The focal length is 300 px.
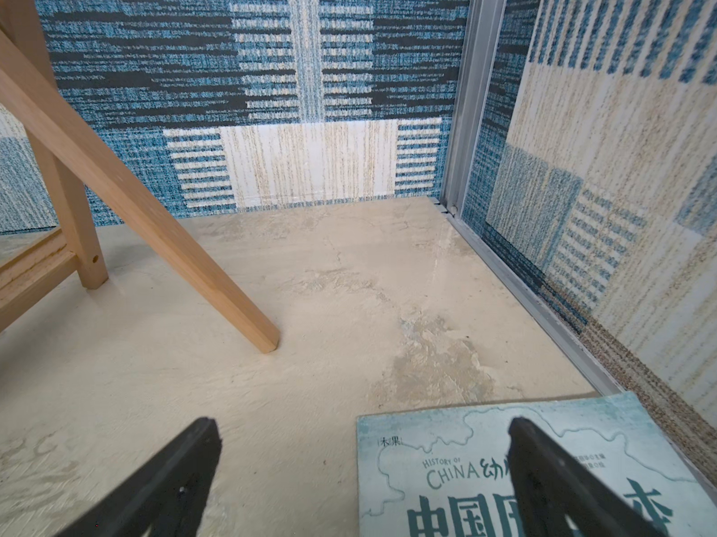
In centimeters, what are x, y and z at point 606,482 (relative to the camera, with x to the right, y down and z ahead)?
(14.3, 11.6, 17.4)

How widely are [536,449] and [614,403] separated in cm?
18.2

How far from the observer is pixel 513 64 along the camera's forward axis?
0.354 metres

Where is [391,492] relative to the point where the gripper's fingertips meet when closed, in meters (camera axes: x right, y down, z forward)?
(0.017, 0.071, 0.081)

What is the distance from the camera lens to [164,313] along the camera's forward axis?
292mm

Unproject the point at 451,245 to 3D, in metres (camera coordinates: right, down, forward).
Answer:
(0.119, -0.028, 0.386)

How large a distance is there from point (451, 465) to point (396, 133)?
1.375ft

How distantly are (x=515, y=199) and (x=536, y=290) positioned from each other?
10.7 centimetres

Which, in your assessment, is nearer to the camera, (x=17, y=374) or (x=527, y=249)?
(x=17, y=374)

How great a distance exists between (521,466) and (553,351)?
208 millimetres

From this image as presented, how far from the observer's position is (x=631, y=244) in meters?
0.248

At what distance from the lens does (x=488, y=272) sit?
1.118 feet

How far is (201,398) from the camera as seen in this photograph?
0.225 meters

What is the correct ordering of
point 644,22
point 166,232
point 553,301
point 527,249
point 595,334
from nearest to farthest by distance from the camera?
point 166,232
point 644,22
point 595,334
point 553,301
point 527,249

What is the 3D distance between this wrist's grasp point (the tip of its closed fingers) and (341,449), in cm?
11.8

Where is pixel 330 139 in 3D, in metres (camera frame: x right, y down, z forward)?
(-0.043, -0.182, 0.455)

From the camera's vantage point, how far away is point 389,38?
0.403 meters

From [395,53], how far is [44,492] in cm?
51.8

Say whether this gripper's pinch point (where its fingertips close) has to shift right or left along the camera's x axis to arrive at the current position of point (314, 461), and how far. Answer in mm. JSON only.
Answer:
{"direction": "left", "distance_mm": 29}

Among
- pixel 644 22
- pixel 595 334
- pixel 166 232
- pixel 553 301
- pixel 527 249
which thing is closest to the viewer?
pixel 166 232

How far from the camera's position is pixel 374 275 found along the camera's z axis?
33.9 centimetres

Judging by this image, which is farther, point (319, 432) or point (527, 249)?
point (527, 249)

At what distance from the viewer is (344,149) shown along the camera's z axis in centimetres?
46.6

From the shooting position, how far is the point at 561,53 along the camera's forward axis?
294 millimetres

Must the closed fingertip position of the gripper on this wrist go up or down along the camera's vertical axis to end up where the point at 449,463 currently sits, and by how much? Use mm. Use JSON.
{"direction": "down", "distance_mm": 62}

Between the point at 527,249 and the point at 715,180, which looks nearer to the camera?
the point at 715,180

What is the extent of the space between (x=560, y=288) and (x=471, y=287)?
0.096 m
